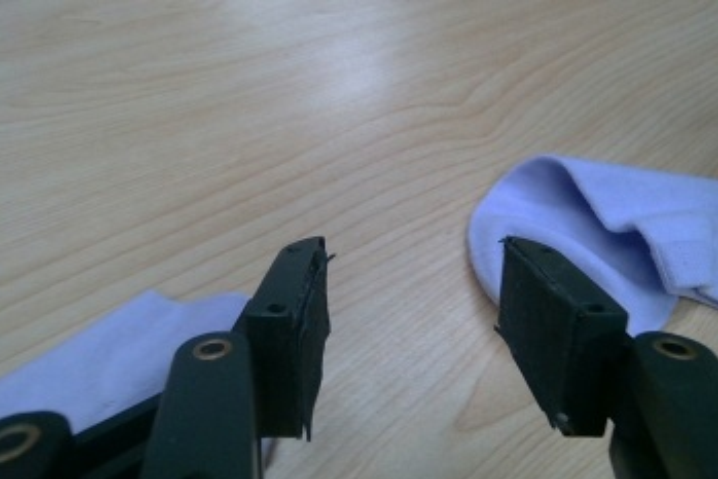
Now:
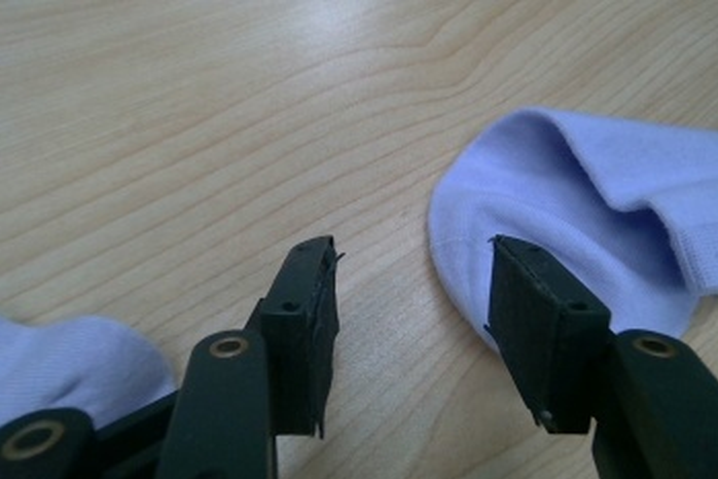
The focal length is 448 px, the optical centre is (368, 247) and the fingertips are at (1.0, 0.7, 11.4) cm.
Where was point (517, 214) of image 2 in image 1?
[536, 233]
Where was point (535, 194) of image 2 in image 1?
[550, 219]
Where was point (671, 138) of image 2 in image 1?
[654, 179]
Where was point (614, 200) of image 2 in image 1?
[609, 223]
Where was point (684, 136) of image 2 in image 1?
[663, 178]
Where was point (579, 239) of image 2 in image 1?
[583, 253]
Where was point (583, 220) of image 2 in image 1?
[586, 239]
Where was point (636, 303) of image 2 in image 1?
[628, 301]
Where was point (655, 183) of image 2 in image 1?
[640, 212]
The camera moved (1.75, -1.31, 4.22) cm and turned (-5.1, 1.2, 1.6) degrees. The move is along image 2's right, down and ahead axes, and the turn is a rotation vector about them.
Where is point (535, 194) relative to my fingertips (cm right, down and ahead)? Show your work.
Same point in image 1: (550, 219)
Lens distortion: small
Without the rotation = (550, 219) rotated by (5.1, -1.2, -1.6) degrees = (540, 174)
Parallax in y = 174 - 194 = -20 px
Pixels from centre = 174 - 247 = -73 px
Depth = (focal length * move down - pixels from centre * move ahead) / parallax = (448 * (-1.31) - (-73) * 4.22) / (-20) = (-586.88 - (-308.06)) / (-20) = -278.82 / (-20) = 13.9 cm
Right of the camera = (x - centre x) * depth / focal length = (535 - 368) * 13.9 / 448 = 5.2 cm
Down from the camera = (y - centre y) * depth / focal length = (194 - 247) * 13.9 / 448 = -1.6 cm
From the fingertips = (right, down, depth) - fingertips = (5.2, -1.6, 13.9) - (1.0, 0.7, 11.4) = (4.2, -2.3, 2.5) cm
If I closed now, would that point be between the fingertips? no
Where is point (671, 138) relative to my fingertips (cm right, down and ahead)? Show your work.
Same point in image 1: (654, 179)
Lens distortion: small
Without the rotation = (654, 179) rotated by (5.1, -1.2, -1.6) degrees = (643, 131)
Parallax in x = 643 - 671 = -28 px
Pixels from centre = 643 - 368 = 275 px
Depth = (focal length * move right - pixels from centre * move ahead) / parallax = (448 * 1.75 - 275 * 4.22) / (-28) = (784 - 1160.5) / (-28) = -376.5 / (-28) = 13.4 cm
Right of the camera = (x - centre x) * depth / focal length = (671 - 368) * 13.4 / 448 = 9.1 cm
Down from the camera = (y - centre y) * depth / focal length = (138 - 247) * 13.4 / 448 = -3.3 cm
From the fingertips = (right, down, depth) - fingertips = (9.1, -3.3, 13.4) - (1.0, 0.7, 11.4) = (8.1, -4.0, 2.0) cm
If I closed now, would that point be between the fingertips? no
